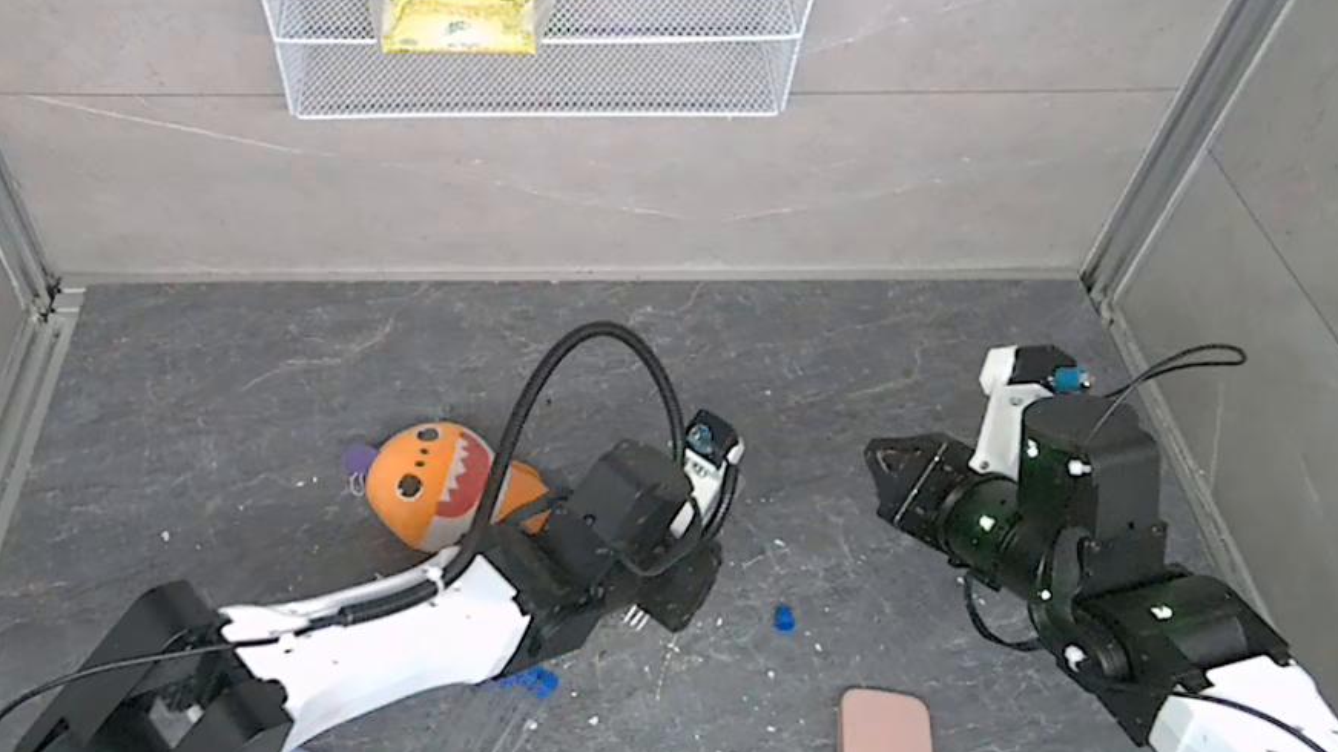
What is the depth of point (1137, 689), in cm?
54.9
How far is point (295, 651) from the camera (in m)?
0.512
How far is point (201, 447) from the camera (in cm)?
109.7
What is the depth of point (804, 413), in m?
1.121
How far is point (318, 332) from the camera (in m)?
1.194
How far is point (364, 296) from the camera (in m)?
1.228
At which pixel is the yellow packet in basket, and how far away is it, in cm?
(479, 8), 88.2 cm
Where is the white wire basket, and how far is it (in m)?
(628, 32), 0.958 m
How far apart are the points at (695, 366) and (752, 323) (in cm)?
8.9
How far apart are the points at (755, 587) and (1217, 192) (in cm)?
60.9
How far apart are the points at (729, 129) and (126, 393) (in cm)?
66.6
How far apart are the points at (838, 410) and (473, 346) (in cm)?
37.9
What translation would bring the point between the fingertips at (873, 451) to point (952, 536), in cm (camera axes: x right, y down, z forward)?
1.2, 4.5, -11.2
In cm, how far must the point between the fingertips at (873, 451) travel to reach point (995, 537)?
15.1
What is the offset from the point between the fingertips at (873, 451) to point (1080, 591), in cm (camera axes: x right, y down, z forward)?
4.2, 6.0, -21.1
